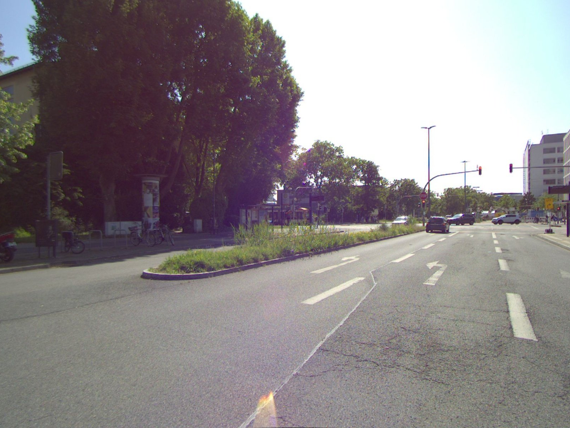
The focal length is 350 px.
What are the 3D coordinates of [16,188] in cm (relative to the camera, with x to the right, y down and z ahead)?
(-1698, -153, 2285)

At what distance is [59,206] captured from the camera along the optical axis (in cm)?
2444

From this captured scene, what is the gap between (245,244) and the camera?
10731mm

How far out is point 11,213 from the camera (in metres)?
23.2

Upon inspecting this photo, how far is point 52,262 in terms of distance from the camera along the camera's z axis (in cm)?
1165

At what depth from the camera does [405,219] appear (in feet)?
110

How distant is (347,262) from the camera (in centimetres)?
1036

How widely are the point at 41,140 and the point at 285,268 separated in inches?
1024

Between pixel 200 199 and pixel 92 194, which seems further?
pixel 200 199

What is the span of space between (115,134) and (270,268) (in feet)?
56.4

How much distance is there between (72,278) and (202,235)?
15.9 m

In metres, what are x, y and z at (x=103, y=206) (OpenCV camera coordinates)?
(-12.60, -0.50, 24.96)

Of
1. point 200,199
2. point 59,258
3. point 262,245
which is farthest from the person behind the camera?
point 200,199

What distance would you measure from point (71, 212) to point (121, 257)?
52.1ft

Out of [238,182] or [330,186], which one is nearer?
[238,182]

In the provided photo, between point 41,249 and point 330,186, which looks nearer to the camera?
point 41,249

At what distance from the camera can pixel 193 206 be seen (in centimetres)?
3099

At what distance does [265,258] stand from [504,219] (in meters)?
59.8

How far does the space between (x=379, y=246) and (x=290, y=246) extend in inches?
213

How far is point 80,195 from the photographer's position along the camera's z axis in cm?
2785

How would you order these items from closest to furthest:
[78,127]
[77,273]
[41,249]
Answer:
[77,273] → [41,249] → [78,127]

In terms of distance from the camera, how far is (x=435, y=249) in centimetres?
1479

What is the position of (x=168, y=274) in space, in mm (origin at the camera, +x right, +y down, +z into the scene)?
(-2548, 1284, 7790)
